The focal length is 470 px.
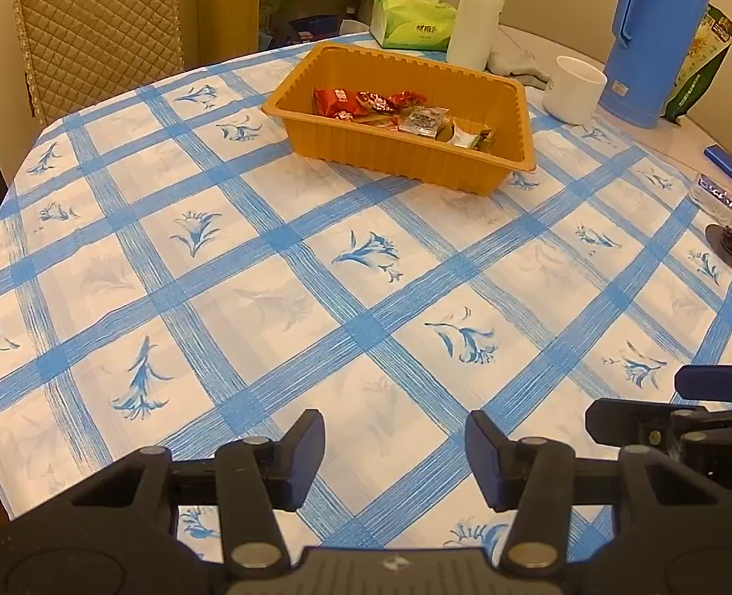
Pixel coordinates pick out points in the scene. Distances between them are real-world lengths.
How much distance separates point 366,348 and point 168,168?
30.0 centimetres

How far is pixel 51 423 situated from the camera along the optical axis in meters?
0.285

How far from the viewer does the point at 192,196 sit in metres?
0.443

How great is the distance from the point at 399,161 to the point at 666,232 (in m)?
0.346

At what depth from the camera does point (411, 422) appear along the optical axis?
323 mm

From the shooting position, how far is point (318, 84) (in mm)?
548

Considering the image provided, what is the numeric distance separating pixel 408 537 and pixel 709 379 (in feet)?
0.665

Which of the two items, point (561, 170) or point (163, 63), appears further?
point (163, 63)

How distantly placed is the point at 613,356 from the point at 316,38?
127.6 cm

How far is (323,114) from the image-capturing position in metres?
0.532

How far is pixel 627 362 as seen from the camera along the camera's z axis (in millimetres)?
372

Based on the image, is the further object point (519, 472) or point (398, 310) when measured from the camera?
point (398, 310)

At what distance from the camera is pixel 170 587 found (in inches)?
1.98

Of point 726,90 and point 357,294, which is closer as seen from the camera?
point 357,294

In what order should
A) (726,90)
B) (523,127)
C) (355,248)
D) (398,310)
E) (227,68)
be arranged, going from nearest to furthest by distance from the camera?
1. (398,310)
2. (355,248)
3. (523,127)
4. (227,68)
5. (726,90)

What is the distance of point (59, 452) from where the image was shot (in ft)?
0.895

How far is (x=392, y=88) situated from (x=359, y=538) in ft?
1.734

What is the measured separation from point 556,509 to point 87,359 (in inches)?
14.01

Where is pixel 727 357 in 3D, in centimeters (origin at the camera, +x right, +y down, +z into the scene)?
(37.8, 6.2, 38.6)

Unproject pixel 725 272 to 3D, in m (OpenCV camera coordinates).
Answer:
(0.456, -0.034, 0.473)

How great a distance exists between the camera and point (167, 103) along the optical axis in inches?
21.73

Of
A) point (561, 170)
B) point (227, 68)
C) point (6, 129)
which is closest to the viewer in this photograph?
point (561, 170)

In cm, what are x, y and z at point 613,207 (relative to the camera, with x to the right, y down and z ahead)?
(29.9, -11.1, 51.1)
